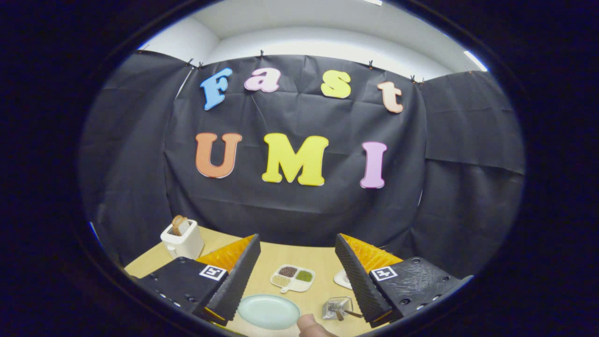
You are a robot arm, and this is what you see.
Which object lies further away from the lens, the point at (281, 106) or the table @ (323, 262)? point at (281, 106)
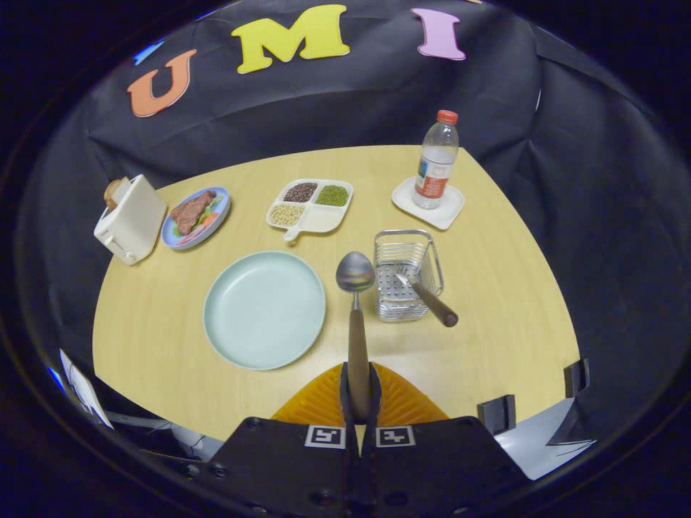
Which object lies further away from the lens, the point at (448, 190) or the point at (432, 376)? point at (448, 190)
